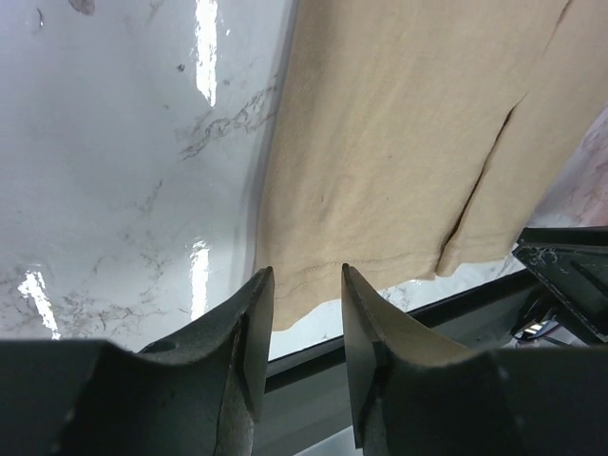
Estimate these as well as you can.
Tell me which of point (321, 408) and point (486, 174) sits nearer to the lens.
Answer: point (486, 174)
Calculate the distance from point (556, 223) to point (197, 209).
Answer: 0.343 m
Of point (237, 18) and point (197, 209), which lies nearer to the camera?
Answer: point (237, 18)
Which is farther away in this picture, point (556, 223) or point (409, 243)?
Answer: point (556, 223)
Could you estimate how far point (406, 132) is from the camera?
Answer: 0.176 m
